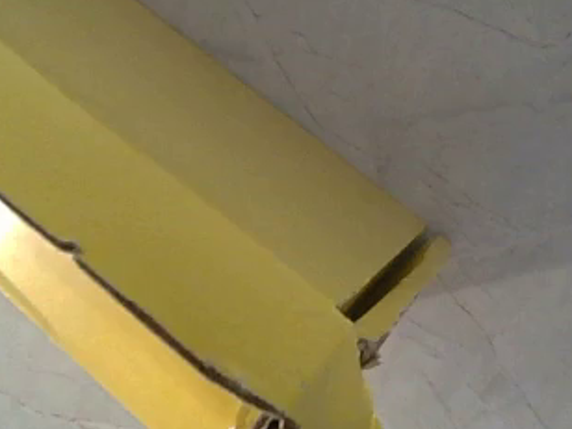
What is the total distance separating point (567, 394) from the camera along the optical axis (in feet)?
0.724

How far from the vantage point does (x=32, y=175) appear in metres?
0.098

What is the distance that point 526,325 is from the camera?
22.4 centimetres

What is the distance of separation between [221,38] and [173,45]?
20mm

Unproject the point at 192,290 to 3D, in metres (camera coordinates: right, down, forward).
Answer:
(-0.012, 0.010, 0.093)

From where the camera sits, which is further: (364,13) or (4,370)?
(4,370)

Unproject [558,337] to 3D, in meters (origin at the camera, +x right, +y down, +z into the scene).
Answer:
(0.083, 0.038, 0.221)

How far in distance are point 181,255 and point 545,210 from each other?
0.155 m

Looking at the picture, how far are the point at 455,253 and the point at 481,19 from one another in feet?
0.240

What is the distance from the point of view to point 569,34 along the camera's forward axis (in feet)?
0.706

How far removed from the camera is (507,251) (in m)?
0.224

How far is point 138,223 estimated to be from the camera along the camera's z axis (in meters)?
0.098

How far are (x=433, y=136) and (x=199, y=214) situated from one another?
0.470ft

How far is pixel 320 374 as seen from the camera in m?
0.091

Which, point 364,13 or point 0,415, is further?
point 0,415

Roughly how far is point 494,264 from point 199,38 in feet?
0.409

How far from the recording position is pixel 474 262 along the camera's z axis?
0.746 ft

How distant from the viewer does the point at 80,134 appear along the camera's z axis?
0.105 metres

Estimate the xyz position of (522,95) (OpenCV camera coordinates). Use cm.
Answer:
(7.3, -3.6, 22.0)

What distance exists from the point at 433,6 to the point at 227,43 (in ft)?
0.230
